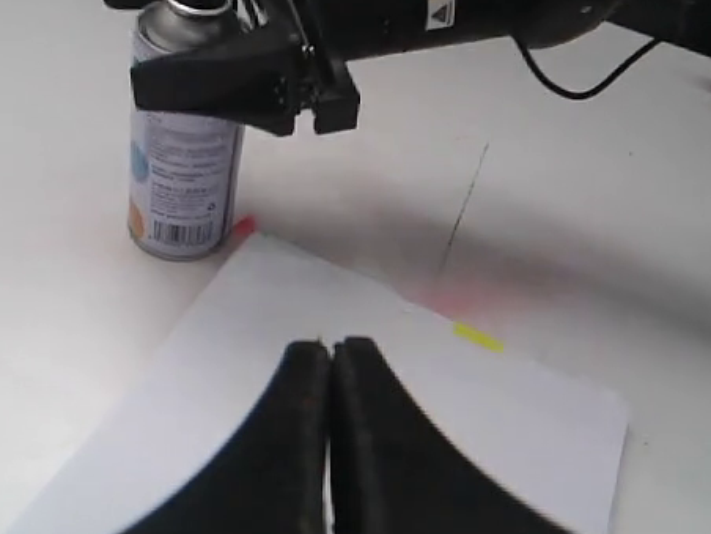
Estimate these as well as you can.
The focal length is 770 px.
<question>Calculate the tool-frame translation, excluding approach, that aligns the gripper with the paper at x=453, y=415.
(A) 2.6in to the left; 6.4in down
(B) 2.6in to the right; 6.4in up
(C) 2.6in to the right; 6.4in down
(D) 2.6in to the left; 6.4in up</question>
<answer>C</answer>
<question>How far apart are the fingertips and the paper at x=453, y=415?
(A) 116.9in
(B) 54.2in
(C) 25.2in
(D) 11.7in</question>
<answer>D</answer>
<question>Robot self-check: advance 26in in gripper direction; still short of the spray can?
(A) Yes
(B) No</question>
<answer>B</answer>
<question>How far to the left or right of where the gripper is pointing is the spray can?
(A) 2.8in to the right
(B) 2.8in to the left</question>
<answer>B</answer>
